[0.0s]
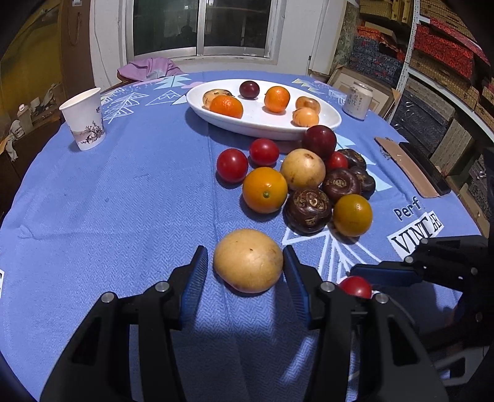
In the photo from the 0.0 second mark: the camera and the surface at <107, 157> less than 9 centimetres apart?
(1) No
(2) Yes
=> 1
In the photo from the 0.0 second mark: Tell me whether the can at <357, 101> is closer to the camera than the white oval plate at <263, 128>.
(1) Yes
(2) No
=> 2
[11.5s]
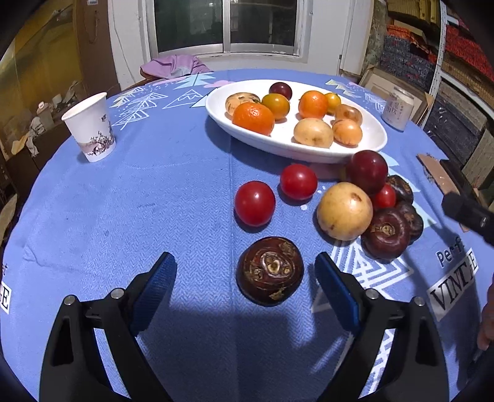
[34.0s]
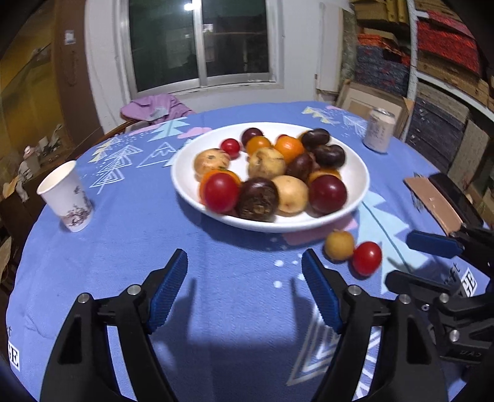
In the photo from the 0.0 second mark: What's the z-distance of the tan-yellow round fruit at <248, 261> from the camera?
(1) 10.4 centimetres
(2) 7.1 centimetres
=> 1
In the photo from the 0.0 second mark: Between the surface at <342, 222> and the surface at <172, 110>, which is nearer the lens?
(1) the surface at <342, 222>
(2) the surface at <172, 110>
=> 1
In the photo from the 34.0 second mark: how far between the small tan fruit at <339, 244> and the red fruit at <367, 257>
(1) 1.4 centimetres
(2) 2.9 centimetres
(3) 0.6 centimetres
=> 2
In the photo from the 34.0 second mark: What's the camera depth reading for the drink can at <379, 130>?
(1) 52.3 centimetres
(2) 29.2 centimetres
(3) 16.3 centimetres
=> 2
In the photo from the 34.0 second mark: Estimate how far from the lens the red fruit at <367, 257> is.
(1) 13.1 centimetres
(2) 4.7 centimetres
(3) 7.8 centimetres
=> 1
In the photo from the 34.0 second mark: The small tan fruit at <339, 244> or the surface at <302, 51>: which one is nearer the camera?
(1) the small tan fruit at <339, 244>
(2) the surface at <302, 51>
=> 1
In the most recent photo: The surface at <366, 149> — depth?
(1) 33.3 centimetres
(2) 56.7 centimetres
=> 1
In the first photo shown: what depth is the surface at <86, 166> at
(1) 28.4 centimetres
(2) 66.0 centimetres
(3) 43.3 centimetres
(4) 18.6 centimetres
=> 4
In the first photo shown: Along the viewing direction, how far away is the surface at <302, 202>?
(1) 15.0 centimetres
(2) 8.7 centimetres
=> 1
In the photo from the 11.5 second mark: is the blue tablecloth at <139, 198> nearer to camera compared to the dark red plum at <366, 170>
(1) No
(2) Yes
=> 1
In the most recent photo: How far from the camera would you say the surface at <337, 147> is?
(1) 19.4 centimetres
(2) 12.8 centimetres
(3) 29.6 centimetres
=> 1
